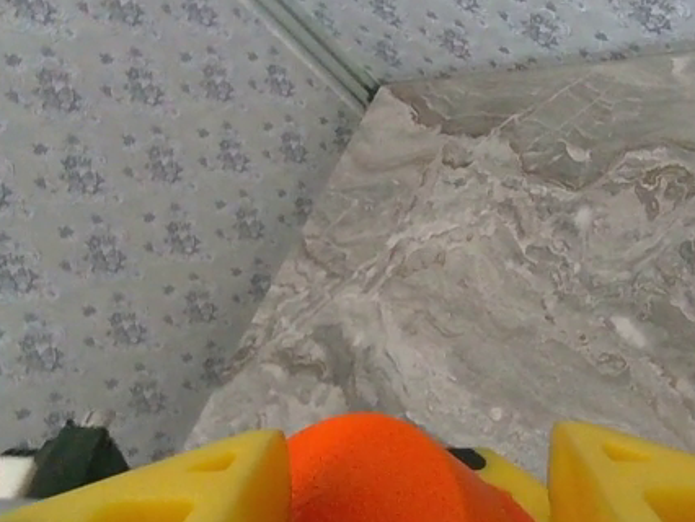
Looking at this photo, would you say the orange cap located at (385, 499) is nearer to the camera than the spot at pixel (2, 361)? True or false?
True
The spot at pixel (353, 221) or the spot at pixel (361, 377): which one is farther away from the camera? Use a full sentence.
Between the spot at pixel (361, 377) and the spot at pixel (353, 221), the one that lies farther from the camera is the spot at pixel (353, 221).
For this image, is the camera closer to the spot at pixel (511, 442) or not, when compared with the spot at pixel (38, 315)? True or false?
True
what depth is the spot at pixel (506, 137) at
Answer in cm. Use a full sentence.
Along the camera's viewing axis, the spot at pixel (506, 137) is 61.3 centimeters out.
